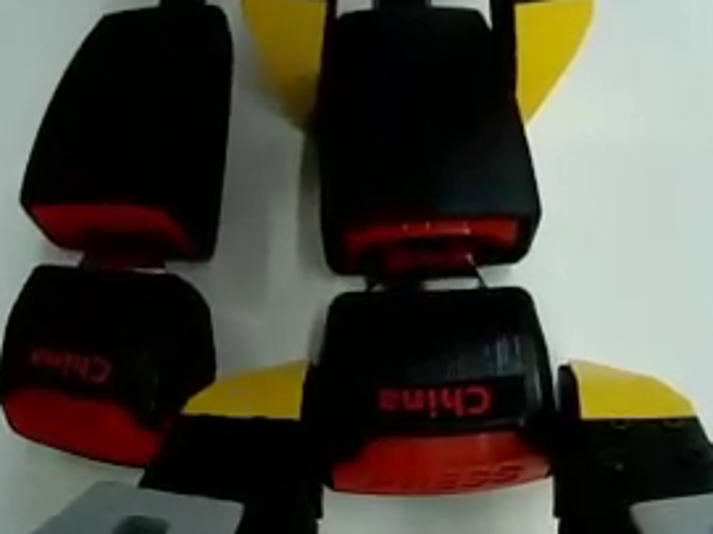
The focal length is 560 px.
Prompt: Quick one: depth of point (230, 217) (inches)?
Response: Approximately 6.0 in.

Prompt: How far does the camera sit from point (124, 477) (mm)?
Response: Approximately 132 mm.

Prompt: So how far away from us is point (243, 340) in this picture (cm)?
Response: Approximately 14.3 cm.

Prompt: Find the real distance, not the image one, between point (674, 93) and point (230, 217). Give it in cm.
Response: Approximately 15.0 cm.

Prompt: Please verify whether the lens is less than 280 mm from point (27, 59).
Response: Yes.

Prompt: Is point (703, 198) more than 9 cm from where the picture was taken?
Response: Yes.

